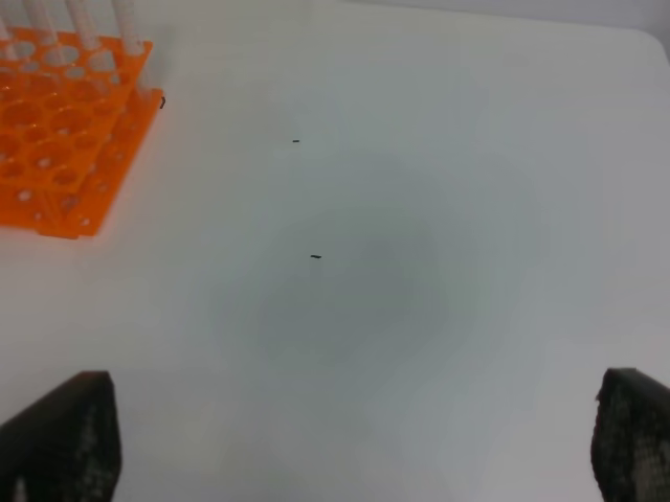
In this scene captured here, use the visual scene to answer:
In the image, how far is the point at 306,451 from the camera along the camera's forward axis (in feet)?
1.233

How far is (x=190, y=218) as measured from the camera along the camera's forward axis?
487 mm

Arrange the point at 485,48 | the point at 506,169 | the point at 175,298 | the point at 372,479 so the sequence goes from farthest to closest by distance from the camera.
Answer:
the point at 485,48 → the point at 506,169 → the point at 175,298 → the point at 372,479

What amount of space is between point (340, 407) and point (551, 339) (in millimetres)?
150

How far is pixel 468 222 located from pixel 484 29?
267 millimetres

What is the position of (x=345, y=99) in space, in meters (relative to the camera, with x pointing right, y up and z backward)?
(0.008, 0.138, -0.580)

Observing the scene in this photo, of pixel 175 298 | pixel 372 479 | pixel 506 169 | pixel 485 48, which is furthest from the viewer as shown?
pixel 485 48

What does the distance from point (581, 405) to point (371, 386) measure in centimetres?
13.1

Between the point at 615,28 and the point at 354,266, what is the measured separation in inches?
16.38

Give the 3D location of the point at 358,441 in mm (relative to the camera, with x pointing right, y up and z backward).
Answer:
(13, -113, -380)

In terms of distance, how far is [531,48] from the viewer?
2.092ft

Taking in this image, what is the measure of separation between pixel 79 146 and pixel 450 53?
0.360 meters

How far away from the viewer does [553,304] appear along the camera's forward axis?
44.6cm

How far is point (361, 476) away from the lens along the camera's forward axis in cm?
36.8

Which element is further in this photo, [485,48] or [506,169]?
[485,48]

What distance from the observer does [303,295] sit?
445 mm

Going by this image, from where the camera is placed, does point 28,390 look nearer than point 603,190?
Yes

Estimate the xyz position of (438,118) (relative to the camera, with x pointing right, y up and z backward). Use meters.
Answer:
(0.089, 0.118, -0.567)

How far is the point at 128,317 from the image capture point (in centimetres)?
43.0

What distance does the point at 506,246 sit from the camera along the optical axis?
0.478m

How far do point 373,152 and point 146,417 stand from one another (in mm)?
279

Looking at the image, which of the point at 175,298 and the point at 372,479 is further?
the point at 175,298

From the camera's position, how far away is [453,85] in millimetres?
598
